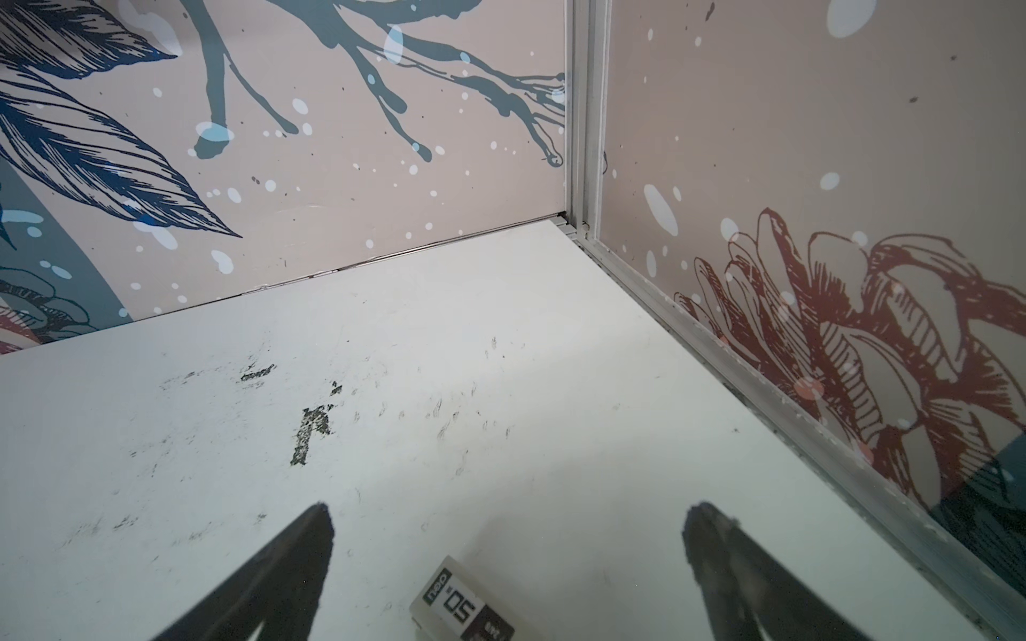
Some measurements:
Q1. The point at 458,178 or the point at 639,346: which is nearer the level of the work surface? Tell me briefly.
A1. The point at 639,346 is lower.

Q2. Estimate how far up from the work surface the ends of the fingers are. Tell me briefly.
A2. The tips are 10.8 centimetres up.

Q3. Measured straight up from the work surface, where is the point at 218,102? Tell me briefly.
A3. Its height is 16.8 centimetres.

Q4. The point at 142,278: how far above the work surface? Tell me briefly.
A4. Its height is 2.3 centimetres.

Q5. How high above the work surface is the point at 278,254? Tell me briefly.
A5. Its height is 1.5 centimetres.

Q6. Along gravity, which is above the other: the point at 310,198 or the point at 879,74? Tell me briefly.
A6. It's the point at 879,74.

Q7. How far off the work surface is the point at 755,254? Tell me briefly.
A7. Its height is 4.8 centimetres.

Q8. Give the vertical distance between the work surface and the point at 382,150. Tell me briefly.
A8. It's 10.3 centimetres up.

